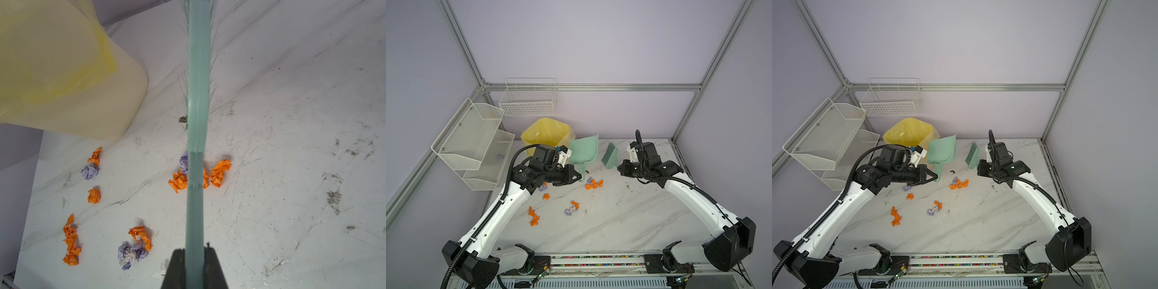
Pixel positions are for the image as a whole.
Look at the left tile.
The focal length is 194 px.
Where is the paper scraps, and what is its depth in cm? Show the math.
Location: (219, 172)
Endpoints: (212, 185), (226, 159)
Span in pixels = √((226 − 212)² + (185 − 159)²) = 30 px
True span ≈ 4.5 cm
Distance = focal length × true span ÷ span in pixels = 194 × 4.5 ÷ 30 = 29.1 cm
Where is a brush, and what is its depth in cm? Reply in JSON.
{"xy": [197, 100], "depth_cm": 9.0}
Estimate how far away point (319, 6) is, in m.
0.29
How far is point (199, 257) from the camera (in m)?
0.08
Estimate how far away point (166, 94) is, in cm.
40.7
